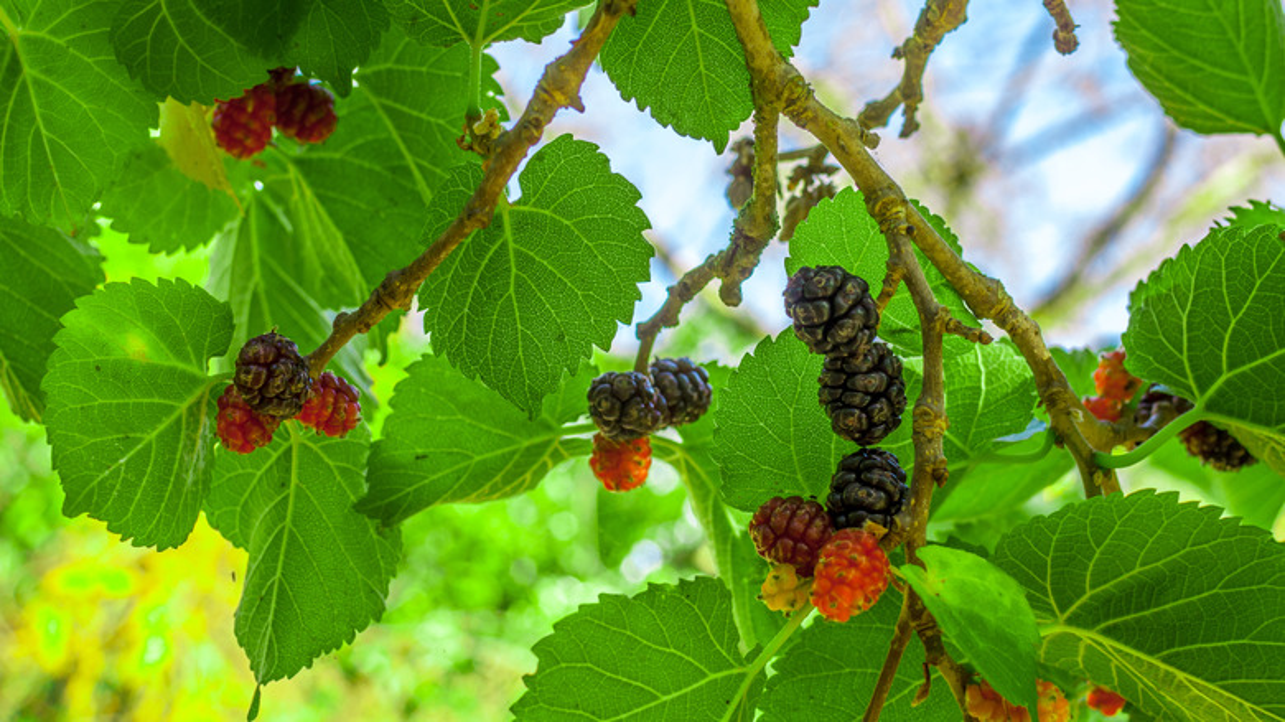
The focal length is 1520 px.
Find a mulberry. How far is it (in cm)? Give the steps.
Pixel: (864, 394)
Edge pixels: (860, 444), (869, 345)
Apparent size = √((869 − 860)² + (444 − 345)²) = 99 px
True size ≈ 1.9 cm
Depth = focal length × true size ÷ apparent size = 1520 × 1.9 ÷ 99 = 29.2 cm
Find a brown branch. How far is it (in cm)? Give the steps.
Pixel: (740, 243)
Edge pixels: (641, 371), (780, 101)
Apparent size = √((780 − 641)² + (371 − 101)²) = 304 px
True size ≈ 6.6 cm
Depth = focal length × true size ÷ apparent size = 1520 × 6.6 ÷ 304 = 33.0 cm
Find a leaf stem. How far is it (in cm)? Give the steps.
Pixel: (1150, 442)
Edge pixels: (1102, 467), (1203, 412)
Apparent size = √((1203 − 1102)² + (467 − 412)²) = 115 px
True size ≈ 2.4 cm
Depth = focal length × true size ÷ apparent size = 1520 × 2.4 ÷ 115 = 31.7 cm
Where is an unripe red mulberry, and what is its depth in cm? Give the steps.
Pixel: (849, 574)
Edge pixels: (831, 620), (869, 533)
Apparent size = √((869 − 831)² + (620 − 533)²) = 95 px
True size ≈ 1.7 cm
Depth = focal length × true size ÷ apparent size = 1520 × 1.7 ÷ 95 = 27.2 cm
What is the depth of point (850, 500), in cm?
29.0
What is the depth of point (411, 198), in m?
0.39
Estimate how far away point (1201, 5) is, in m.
0.33
